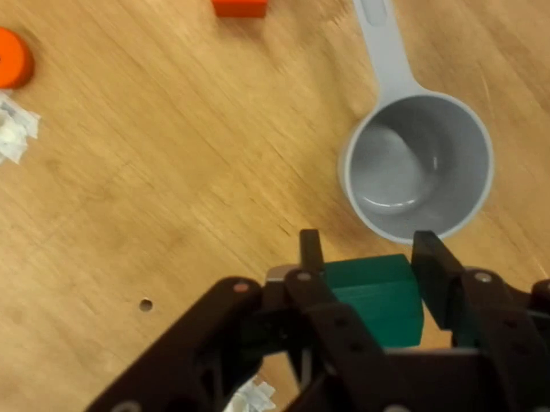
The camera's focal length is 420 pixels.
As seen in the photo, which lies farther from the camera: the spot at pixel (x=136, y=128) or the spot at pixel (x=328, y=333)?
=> spot at pixel (x=136, y=128)
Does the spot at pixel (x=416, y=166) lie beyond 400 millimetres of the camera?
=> no
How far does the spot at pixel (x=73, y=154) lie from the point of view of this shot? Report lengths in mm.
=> 282
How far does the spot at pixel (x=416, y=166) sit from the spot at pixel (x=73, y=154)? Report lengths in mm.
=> 232
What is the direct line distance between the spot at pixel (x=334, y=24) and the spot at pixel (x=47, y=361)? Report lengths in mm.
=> 307
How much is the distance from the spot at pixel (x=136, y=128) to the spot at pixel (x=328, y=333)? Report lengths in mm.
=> 230
